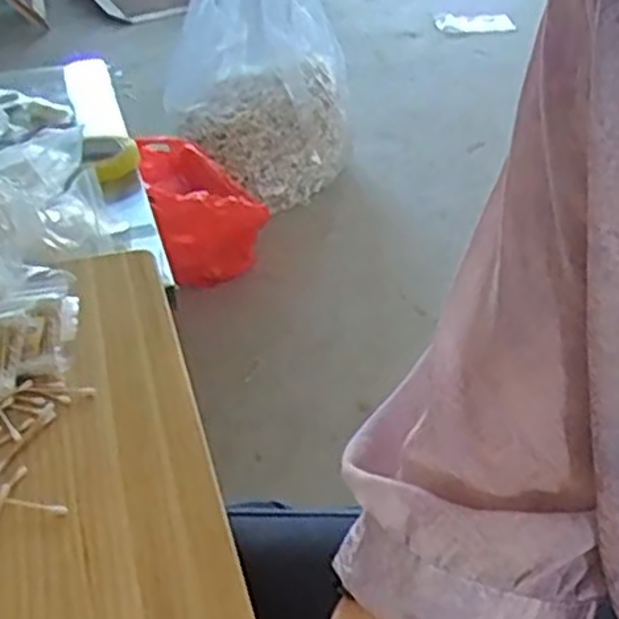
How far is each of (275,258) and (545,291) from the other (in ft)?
4.65

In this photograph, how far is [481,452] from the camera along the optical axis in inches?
11.89

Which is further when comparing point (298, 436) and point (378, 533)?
point (298, 436)

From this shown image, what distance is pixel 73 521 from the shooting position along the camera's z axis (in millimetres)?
564

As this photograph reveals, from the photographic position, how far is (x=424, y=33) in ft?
8.53

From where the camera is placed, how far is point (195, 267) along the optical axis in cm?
155.9

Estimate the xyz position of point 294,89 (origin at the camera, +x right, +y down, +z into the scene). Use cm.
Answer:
(-3.0, -47.0, 186.6)

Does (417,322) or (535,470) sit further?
(417,322)

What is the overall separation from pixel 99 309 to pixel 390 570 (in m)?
0.52

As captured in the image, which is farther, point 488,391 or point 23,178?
point 23,178

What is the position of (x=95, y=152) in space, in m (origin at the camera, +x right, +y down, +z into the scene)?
(-0.258, -0.190, 1.080)

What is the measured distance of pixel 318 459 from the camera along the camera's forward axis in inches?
51.37

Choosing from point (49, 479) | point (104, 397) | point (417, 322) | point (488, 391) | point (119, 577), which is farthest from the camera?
point (417, 322)

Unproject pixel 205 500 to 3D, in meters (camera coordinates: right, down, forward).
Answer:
(-0.068, 0.126, 0.579)

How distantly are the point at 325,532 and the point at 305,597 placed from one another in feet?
0.14

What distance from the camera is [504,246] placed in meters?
0.29

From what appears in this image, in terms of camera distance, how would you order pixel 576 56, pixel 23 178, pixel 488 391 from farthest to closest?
1. pixel 23 178
2. pixel 488 391
3. pixel 576 56

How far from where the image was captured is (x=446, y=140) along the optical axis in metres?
2.02

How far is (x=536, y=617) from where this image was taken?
0.29 metres

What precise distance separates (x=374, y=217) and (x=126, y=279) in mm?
1049

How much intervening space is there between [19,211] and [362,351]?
2.324 feet

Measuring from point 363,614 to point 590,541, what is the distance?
0.272ft

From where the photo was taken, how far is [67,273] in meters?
0.80
